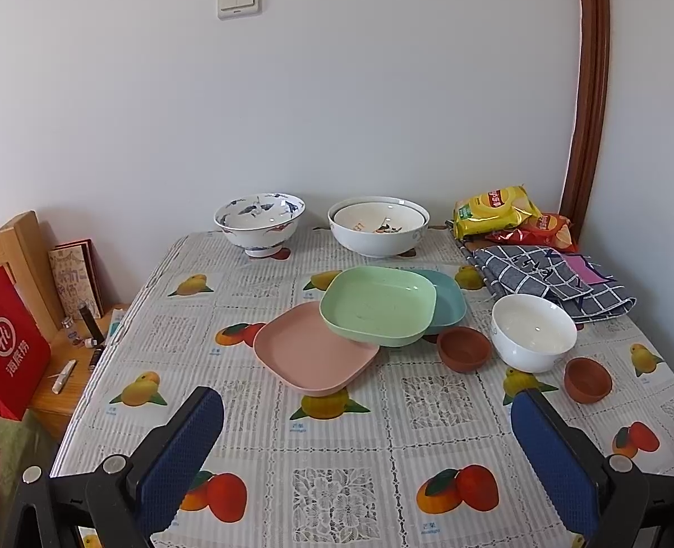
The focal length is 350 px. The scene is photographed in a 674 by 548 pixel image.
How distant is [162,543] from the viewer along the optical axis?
0.219 meters

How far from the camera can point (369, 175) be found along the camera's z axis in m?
0.738

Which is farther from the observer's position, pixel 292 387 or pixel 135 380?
pixel 135 380

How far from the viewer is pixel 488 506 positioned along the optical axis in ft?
0.817

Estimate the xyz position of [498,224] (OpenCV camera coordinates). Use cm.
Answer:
(32.2, -10.4, 63.5)

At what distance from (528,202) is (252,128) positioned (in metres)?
0.586

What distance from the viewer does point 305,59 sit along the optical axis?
1.958 feet

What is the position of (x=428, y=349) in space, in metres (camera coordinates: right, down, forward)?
(0.120, 0.100, 0.440)

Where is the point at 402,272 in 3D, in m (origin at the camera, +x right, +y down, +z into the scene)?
(0.094, -0.003, 0.487)

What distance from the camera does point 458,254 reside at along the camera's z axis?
0.653 meters

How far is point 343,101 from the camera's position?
649 millimetres

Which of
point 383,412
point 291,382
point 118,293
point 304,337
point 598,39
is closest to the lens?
point 383,412

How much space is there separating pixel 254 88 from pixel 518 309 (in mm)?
634

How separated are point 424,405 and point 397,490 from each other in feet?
0.364

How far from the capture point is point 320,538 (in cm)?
23.8

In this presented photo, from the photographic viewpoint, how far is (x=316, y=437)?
33.3cm

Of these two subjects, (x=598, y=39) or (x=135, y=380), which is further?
(x=598, y=39)

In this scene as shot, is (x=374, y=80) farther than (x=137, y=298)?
Yes

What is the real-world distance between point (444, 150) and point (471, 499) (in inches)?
26.71

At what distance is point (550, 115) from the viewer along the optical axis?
654 millimetres

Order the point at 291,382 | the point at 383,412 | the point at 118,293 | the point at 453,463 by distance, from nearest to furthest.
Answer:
1. the point at 453,463
2. the point at 383,412
3. the point at 291,382
4. the point at 118,293

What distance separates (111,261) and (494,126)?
3.347 ft

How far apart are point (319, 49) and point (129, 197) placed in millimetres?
548
